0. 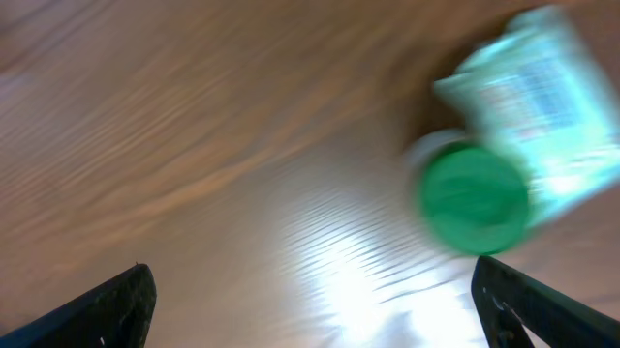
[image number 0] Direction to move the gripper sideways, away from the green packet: left.
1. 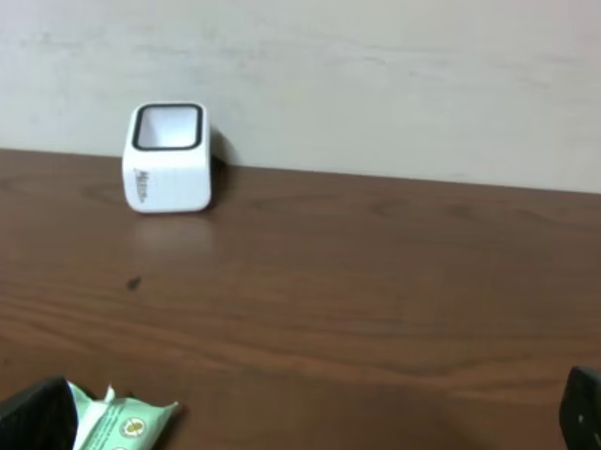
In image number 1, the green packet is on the left.
